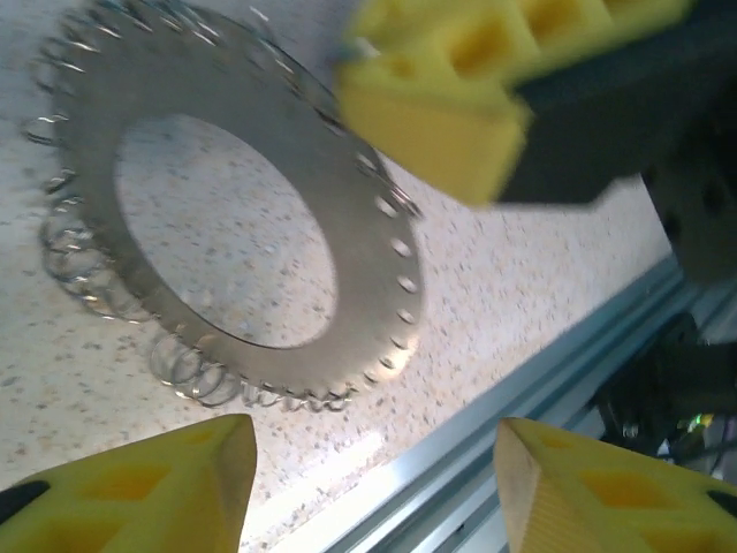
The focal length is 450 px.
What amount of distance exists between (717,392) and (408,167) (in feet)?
1.246

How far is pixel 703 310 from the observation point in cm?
49.8

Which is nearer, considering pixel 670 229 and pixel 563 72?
pixel 563 72

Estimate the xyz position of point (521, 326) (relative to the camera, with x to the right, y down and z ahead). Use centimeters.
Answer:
(10.9, 3.6, 32.0)

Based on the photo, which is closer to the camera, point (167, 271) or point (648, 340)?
point (167, 271)

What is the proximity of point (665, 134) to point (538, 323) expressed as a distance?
27.0 cm

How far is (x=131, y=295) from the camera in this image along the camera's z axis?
7.46 inches

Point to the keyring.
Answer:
(374, 277)

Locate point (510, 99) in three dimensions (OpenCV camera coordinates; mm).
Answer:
(22, -28, 70)

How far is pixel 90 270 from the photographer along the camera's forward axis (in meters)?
0.183

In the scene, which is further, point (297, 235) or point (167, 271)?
point (297, 235)

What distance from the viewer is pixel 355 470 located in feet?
0.746

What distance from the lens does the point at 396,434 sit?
0.245 metres

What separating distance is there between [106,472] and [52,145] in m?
0.171

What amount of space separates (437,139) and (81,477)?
0.080m

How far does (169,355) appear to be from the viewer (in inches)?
7.57

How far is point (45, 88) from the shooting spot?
0.189 metres

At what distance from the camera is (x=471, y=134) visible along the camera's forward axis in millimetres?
76
